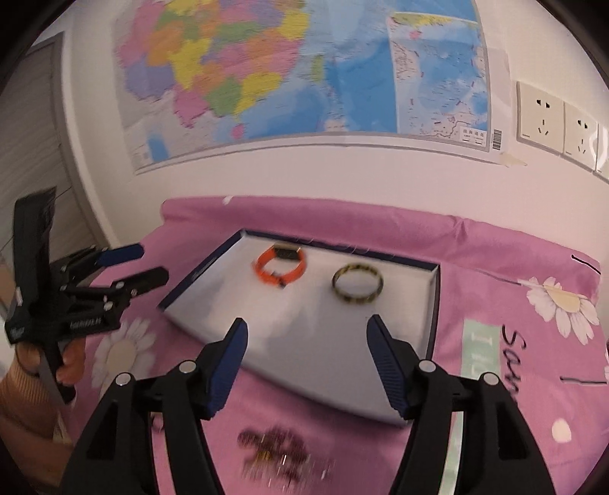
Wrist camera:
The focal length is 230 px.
For the orange watch @ (282, 251), the width is seven centimetres.
The map @ (210, 74) has a depth from the camera of thirty centimetres.
From where the picture was taken, the orange watch @ (282, 251) is about thirty-three centimetres away.
